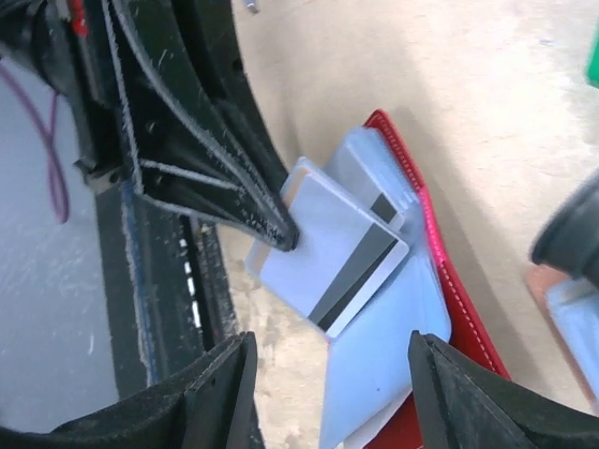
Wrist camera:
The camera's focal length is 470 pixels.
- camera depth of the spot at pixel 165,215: 38 centimetres
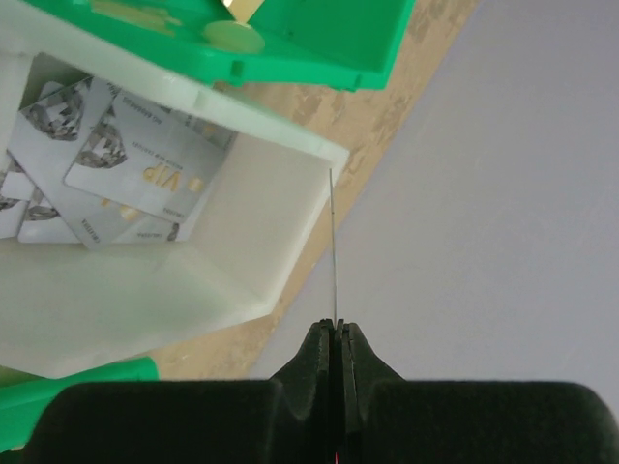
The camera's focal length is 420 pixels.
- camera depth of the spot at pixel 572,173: 43 centimetres
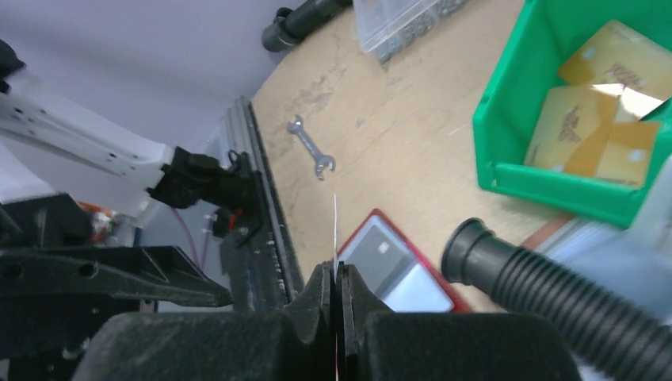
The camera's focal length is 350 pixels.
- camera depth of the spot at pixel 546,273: 21 centimetres
